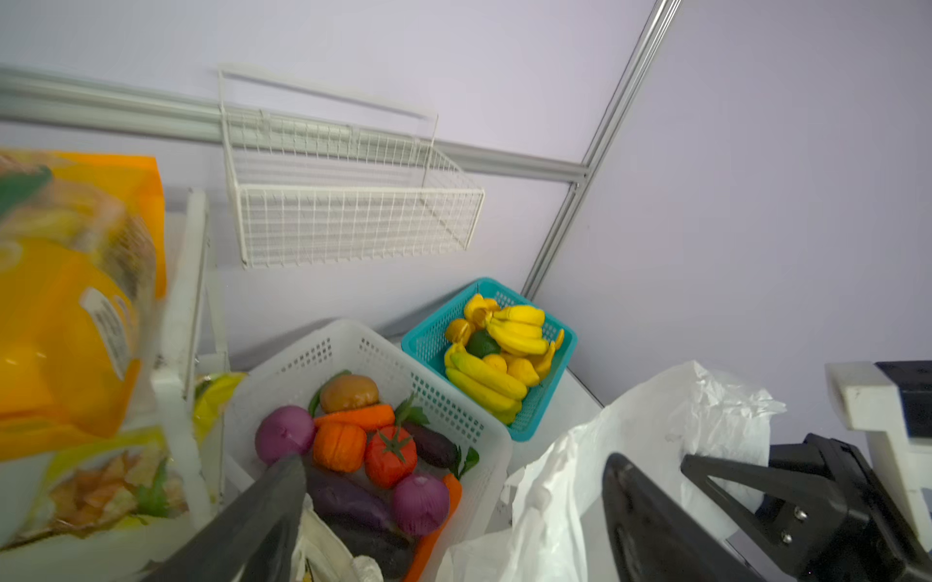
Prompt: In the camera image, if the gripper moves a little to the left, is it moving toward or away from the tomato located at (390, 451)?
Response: toward

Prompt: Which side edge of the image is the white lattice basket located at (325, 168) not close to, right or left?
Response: right

